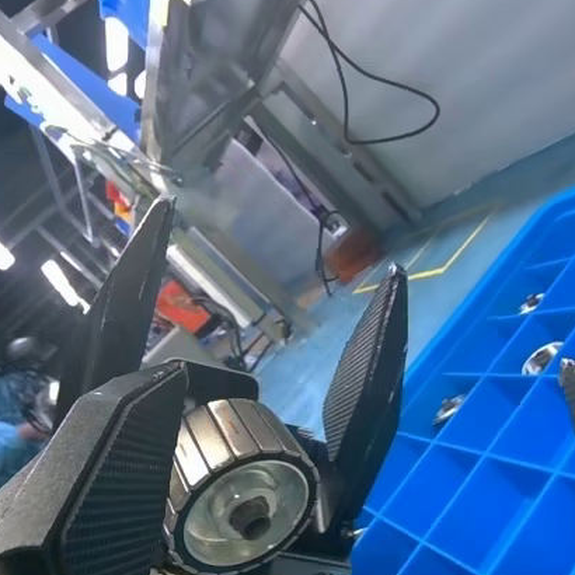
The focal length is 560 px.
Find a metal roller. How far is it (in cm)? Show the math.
Location: (244, 483)
Edges: (232, 574), (255, 401)
Size in the image = √((255 − 232)² + (574 − 401)²) = 175 px
Actual size ≈ 4.3 cm
Distance from the camera = focal length × actual size / size in the image = 560 × 4.3 / 175 = 13.8 cm
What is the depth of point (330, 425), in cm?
15.6
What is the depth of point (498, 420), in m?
0.338
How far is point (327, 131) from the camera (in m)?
0.951
